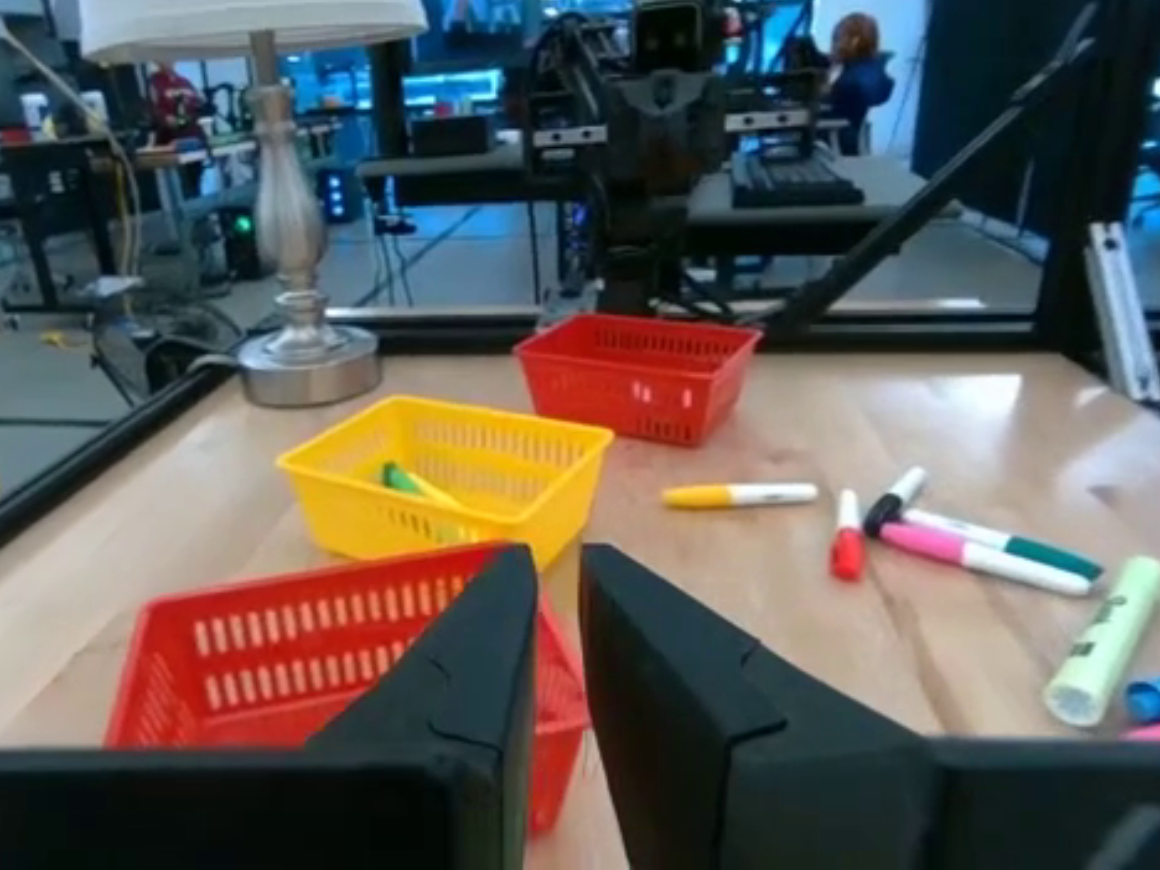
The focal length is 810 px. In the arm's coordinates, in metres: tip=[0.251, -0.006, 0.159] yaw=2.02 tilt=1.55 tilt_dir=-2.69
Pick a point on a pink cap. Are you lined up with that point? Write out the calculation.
Pink cap: at (928, 544)
Spot straight below the gripper: below the image
Error right in the image ~ 0.216 m
Error up in the image ~ 0.268 m
Image right, in the arm's axes = (cos(yaw), sin(yaw)) = (cos(2.02), sin(2.02)) = (-0.434, 0.901)
Image up, in the arm's axes = (-sin(yaw), cos(yaw)) = (-0.901, -0.434)
Move = error right * image right + error up * image up = 0.216 * (-0.434, 0.901) + 0.268 * (-0.901, -0.434) = (-0.335, 0.078) m
Target = tip + move = (0.251, -0.006) + (-0.335, 0.078) = (-0.084, 0.072) m
Length of the move = sqrt((-0.335)**2 + 0.078**2) = 0.344 m
Lined up (within 0.02 m)? 0.344 >= 0.02, so no
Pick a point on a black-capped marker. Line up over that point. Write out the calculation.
Black-capped marker: at (896, 499)
Spot straight below the gripper: below the image
Error right in the image ~ 0.217 m
Error up in the image ~ 0.308 m
Image right, in the arm's axes = (cos(yaw), sin(yaw)) = (cos(2.02), sin(2.02)) = (-0.434, 0.901)
Image up, in the arm's axes = (-sin(yaw), cos(yaw)) = (-0.901, -0.434)
Move = error right * image right + error up * image up = 0.217 * (-0.434, 0.901) + 0.308 * (-0.901, -0.434) = (-0.372, 0.062) m
Target = tip + move = (0.251, -0.006) + (-0.372, 0.062) = (-0.121, 0.056) m
Length of the move = sqrt((-0.372)**2 + 0.062**2) = 0.377 m
Lined up already (within 0.02 m)? 0.377 >= 0.02, so no
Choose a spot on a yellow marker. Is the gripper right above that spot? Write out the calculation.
Yellow marker: at (737, 494)
Spot straight below the gripper: below the image
Error right in the image ~ 0.137 m
Error up in the image ~ 0.332 m
Image right, in the arm's axes = (cos(yaw), sin(yaw)) = (cos(2.02), sin(2.02)) = (-0.434, 0.901)
Image up, in the arm's axes = (-sin(yaw), cos(yaw)) = (-0.901, -0.434)
Move = error right * image right + error up * image up = 0.137 * (-0.434, 0.901) + 0.332 * (-0.901, -0.434) = (-0.359, -0.021) m
Target = tip + move = (0.251, -0.006) + (-0.359, -0.021) = (-0.108, -0.027) m
Length of the move = sqrt((-0.359)**2 + (-0.021)**2) = 0.360 m
Lined up (within 0.02 m)? 0.360 >= 0.02, so no
